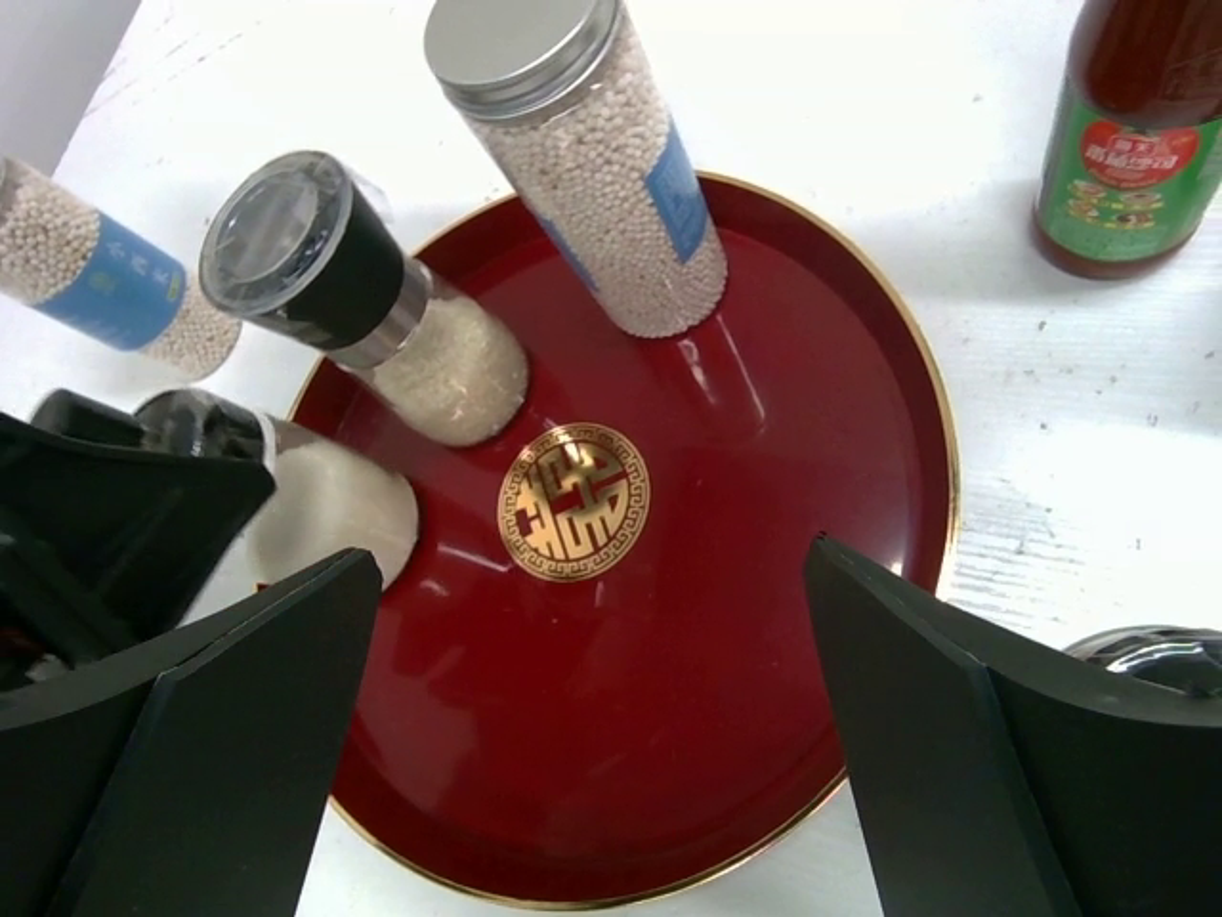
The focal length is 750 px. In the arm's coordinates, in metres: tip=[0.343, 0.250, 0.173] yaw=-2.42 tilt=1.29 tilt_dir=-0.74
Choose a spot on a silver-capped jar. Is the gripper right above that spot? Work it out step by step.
Silver-capped jar: pixel (548, 81)
Spot straight below the gripper: (748, 662)
Error right in the picture ≈ -0.011 m
Error up in the picture ≈ 0.133 m
Picture right, in the arm's axes = (cos(yaw), sin(yaw)) = (cos(-2.42), sin(-2.42)) = (-0.751, -0.661)
Picture up, in the arm's axes = (-sin(yaw), cos(yaw)) = (0.661, -0.751)
Move = error right × picture right + error up × picture up = -0.011 × (-0.751, -0.661) + 0.133 × (0.661, -0.751) = (0.096, -0.093) m
New position = tip + move = (0.343, 0.250) + (0.096, -0.093) = (0.439, 0.157) m
Length of the move = √(0.096² + (-0.093)²) = 0.134 m
Lined up (within 0.02 m)? 0.134 ≥ 0.02, so no
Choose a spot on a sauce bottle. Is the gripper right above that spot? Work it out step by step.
Sauce bottle: pixel (1135, 151)
Spot straight below the gripper: (748, 662)
Error right in the picture ≈ 0.139 m
Error up in the picture ≈ 0.125 m
Picture right, in the arm's axes = (cos(yaw), sin(yaw)) = (cos(-2.42), sin(-2.42)) = (-0.751, -0.661)
Picture up, in the arm's axes = (-sin(yaw), cos(yaw)) = (0.661, -0.751)
Move = error right × picture right + error up × picture up = 0.139 × (-0.751, -0.661) + 0.125 × (0.661, -0.751) = (-0.022, -0.186) m
New position = tip + move = (0.343, 0.250) + (-0.022, -0.186) = (0.321, 0.064) m
Length of the move = √((-0.022)² + (-0.186)²) = 0.187 m
Lined up (within 0.02 m)? 0.187 ≥ 0.02, so no
